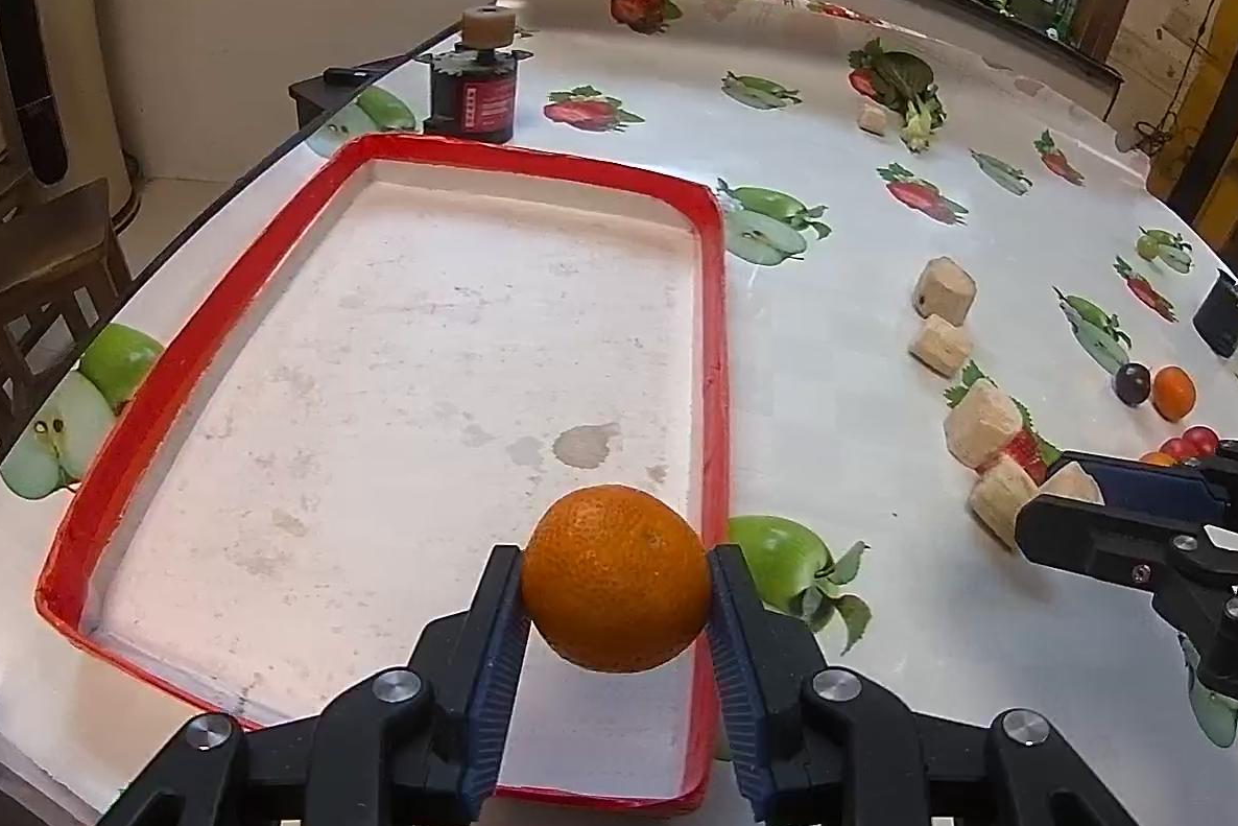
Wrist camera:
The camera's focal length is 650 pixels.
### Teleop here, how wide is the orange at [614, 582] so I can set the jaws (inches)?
1.3 in

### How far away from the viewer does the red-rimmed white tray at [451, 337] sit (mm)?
268 mm

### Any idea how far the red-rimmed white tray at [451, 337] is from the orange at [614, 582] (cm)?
18.7 cm

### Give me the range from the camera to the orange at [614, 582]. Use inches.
4.0 in

